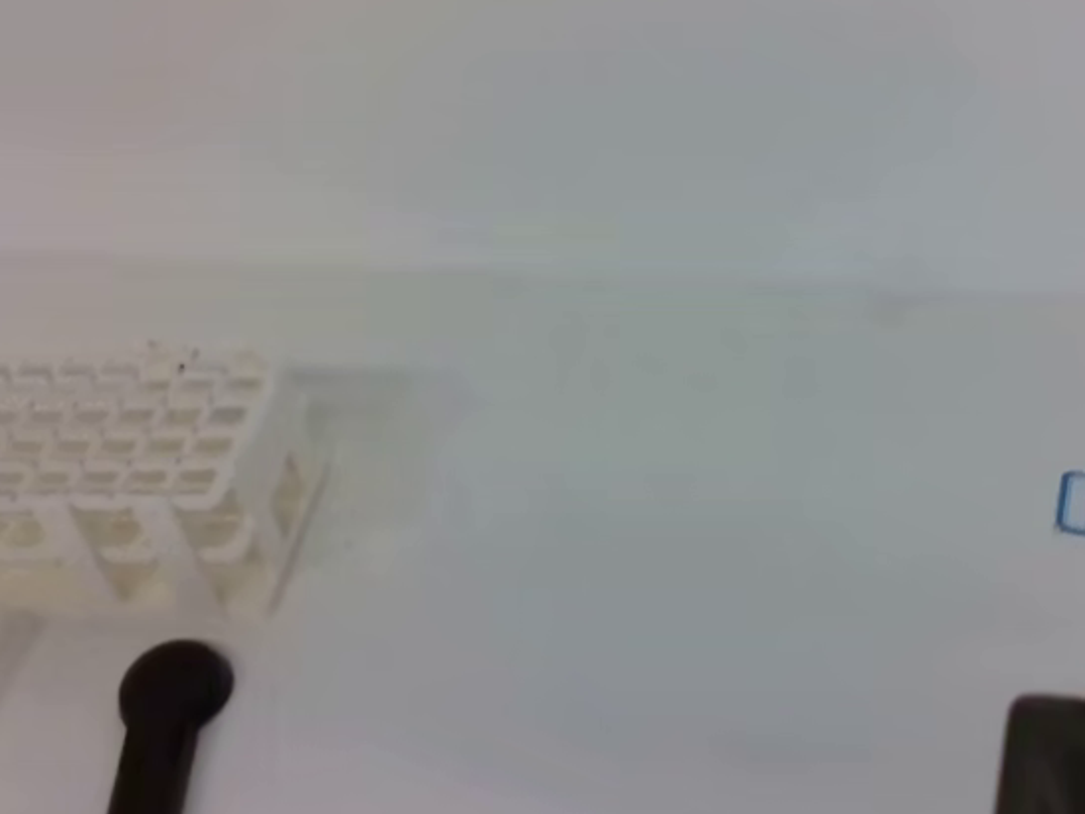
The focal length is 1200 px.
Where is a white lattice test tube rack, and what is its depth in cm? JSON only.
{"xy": [155, 472], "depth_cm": 45.7}
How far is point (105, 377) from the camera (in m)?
0.50
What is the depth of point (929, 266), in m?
0.63
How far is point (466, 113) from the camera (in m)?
0.62
